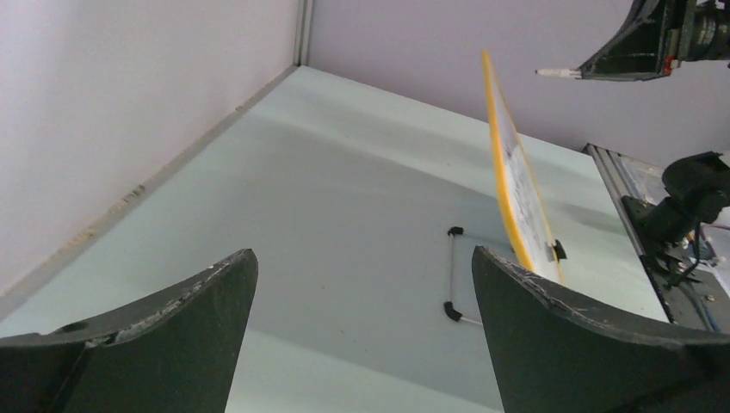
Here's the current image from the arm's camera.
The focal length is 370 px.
Estimate the straight-line distance from the gripper tips to the white marker. I need it in centimeters.
=> 45.0
Should the TCP slide left or right to align with the whiteboard @ 525,237?
=> right
Looking down the gripper's axis, how far ahead of the tips is the whiteboard @ 525,237, in centimeters?
=> 6.2
